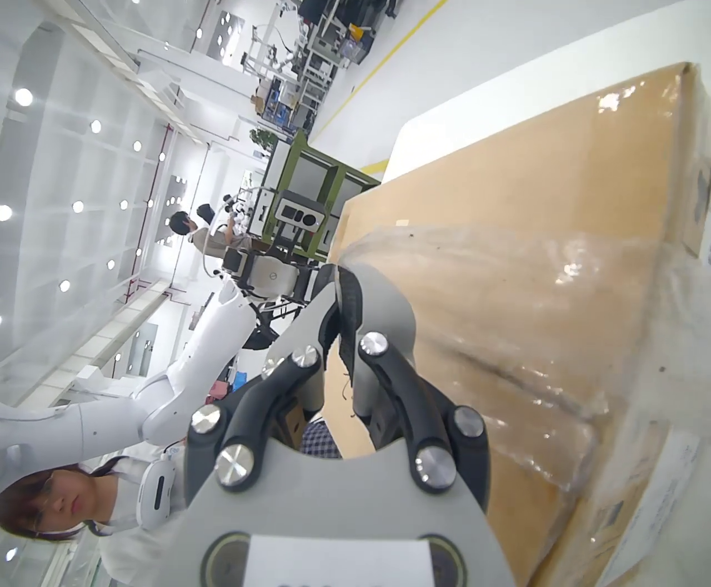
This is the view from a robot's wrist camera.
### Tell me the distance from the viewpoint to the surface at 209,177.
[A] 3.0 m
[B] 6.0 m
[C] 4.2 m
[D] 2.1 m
B

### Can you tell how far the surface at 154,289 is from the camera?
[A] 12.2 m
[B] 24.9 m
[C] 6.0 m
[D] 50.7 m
C

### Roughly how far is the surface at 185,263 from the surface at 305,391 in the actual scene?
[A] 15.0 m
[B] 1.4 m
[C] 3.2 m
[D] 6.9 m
D

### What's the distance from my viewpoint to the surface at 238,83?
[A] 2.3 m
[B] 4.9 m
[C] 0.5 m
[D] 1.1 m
B

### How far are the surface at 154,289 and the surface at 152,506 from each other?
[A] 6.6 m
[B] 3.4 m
A

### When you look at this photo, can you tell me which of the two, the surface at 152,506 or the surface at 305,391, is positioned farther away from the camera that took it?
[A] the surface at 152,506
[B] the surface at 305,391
A

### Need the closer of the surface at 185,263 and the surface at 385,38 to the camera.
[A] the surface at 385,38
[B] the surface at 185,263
A

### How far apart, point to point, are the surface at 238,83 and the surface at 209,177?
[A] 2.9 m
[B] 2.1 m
B

